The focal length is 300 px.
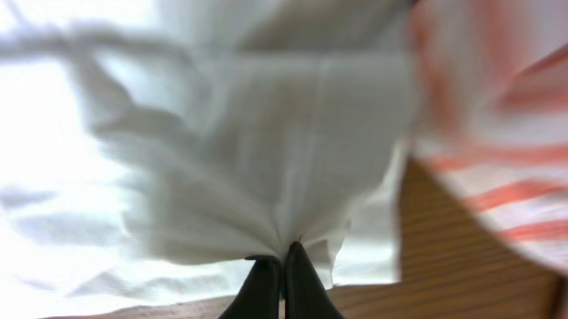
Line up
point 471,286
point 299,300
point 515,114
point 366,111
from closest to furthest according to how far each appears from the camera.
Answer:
1. point 299,300
2. point 515,114
3. point 366,111
4. point 471,286

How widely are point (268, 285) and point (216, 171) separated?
58mm

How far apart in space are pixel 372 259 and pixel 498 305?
0.253 feet

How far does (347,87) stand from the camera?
0.364ft

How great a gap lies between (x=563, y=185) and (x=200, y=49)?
0.495 ft

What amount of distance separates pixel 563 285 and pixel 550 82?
0.125m

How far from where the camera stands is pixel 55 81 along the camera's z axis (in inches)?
3.93

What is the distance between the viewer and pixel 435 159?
0.389 ft

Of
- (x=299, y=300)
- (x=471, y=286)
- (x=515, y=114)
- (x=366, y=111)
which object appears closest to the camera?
(x=299, y=300)

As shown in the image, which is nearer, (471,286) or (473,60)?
(473,60)

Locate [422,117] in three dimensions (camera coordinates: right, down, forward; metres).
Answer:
(0.051, -0.015, 0.107)

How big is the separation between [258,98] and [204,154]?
0.095 ft

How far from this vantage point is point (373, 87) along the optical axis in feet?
0.364

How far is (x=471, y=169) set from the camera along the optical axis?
11.9 cm

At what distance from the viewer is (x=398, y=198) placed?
0.126 meters

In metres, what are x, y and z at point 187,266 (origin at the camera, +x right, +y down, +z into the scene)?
(-0.039, 0.044, 0.120)

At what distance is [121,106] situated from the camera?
10.4cm

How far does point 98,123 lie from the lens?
104 millimetres

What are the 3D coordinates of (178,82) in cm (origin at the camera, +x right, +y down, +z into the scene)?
(-3.7, -2.7, 10.5)

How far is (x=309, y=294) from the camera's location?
63mm

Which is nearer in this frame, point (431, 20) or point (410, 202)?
point (431, 20)

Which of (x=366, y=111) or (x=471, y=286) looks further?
(x=471, y=286)

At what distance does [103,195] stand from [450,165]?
0.136 metres
